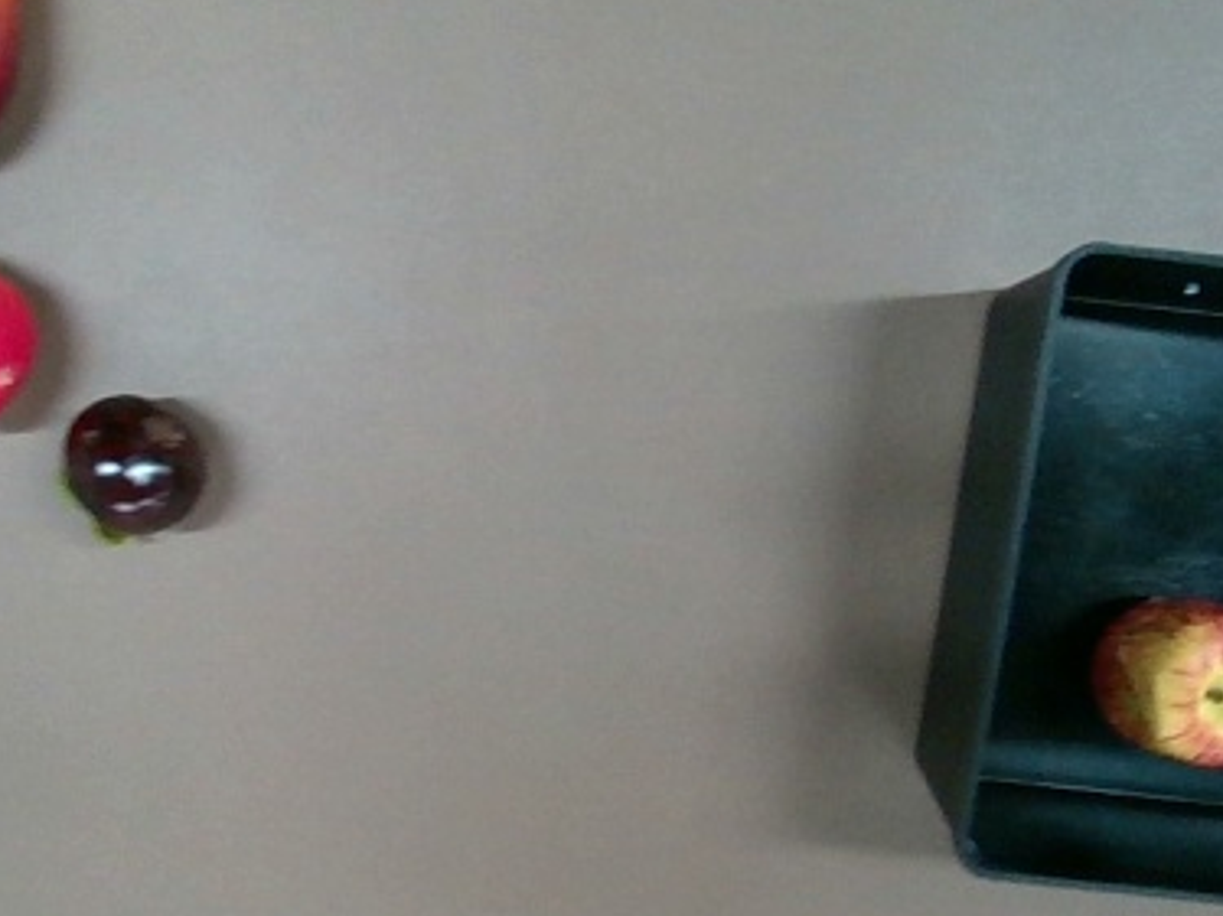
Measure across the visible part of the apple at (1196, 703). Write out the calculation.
True span ≈ 6.7 cm
Opposite edges: (1196, 601), (1196, 764)
Span in the image = 764 - 601 = 163 px
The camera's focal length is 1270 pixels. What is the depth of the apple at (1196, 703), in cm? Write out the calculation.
Depth = focal length · true span / span in the image = 1270 · 6.7 / 163 = 52.2 cm
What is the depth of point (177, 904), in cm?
62.0
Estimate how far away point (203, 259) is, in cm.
56.1
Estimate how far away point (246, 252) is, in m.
0.559
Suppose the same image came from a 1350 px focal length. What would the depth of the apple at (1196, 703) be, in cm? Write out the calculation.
Depth = focal length · true span / span in the image = 1350 · 6.7 / 163 = 55.5 cm
